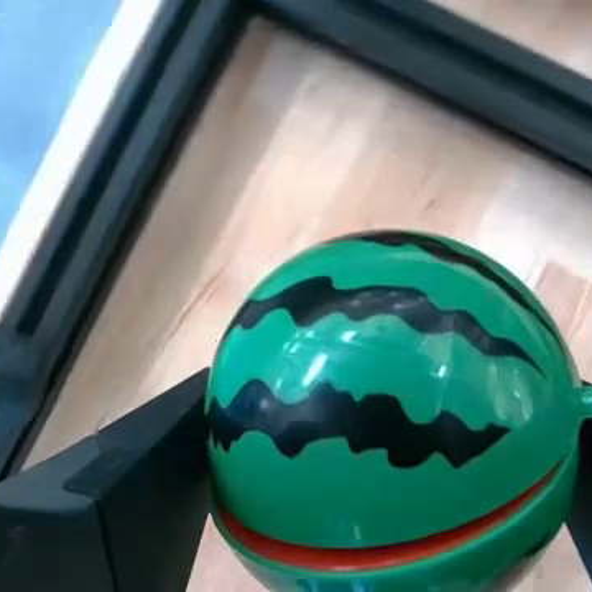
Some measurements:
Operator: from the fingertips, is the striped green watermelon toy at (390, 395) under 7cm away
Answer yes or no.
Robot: yes
